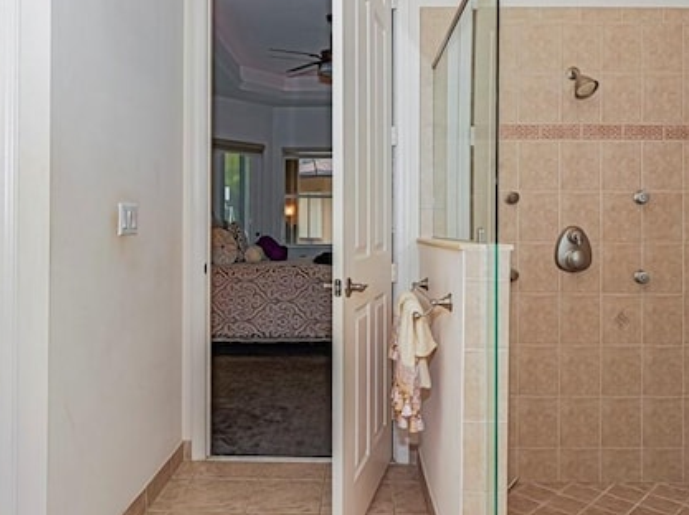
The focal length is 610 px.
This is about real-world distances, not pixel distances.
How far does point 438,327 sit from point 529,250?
816 mm

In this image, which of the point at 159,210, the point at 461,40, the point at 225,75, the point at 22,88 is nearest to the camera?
the point at 22,88

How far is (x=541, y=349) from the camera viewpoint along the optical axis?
2647 mm

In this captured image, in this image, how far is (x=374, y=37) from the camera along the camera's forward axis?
7.49ft

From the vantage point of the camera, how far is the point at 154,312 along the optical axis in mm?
2466

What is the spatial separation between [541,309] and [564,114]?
85 centimetres

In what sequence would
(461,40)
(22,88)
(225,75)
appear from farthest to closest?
(225,75) → (461,40) → (22,88)

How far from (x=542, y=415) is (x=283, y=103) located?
6.42 metres

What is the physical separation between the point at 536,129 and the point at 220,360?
3.32 meters

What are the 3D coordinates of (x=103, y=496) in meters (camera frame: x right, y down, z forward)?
(-0.76, 0.75, 2.01)

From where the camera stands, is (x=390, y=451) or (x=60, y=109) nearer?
(x=60, y=109)

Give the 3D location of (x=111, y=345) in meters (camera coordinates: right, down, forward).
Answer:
(-0.76, 0.29, 2.05)

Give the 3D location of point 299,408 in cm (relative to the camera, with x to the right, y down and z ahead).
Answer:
(-26, 88, 367)

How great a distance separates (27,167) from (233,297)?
3576mm

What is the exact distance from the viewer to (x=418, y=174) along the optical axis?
2753mm

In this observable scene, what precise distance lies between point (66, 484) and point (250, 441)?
1.40 m

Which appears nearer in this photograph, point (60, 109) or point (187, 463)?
point (60, 109)

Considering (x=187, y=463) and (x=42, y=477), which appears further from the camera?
(x=187, y=463)

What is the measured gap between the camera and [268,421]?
11.2 feet

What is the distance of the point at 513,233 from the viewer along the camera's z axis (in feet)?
8.64

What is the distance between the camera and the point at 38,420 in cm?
166

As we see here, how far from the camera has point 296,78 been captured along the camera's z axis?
781 centimetres

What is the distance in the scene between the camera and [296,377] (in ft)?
14.6
